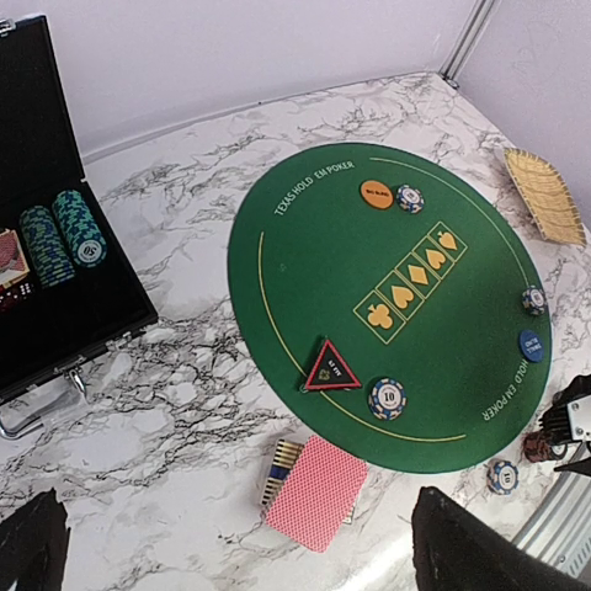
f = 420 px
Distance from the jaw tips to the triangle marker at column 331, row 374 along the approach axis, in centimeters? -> about 28.6 cm
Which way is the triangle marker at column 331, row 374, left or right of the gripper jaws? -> right
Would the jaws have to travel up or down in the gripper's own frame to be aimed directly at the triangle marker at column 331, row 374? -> down
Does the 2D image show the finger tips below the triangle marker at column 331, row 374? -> yes
